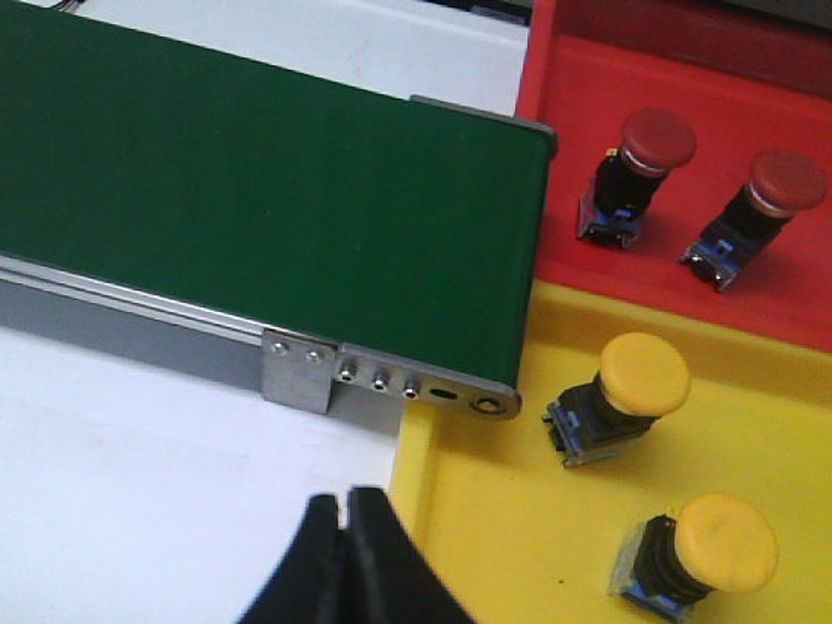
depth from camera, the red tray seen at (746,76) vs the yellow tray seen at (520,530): farther
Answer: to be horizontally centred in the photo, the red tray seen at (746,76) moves left.
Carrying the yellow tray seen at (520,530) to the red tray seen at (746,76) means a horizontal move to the right in the frame.
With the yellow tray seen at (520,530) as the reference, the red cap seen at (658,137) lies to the right in the picture.
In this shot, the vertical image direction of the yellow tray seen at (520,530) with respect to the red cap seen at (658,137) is down.
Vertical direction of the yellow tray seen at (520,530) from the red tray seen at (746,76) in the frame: down
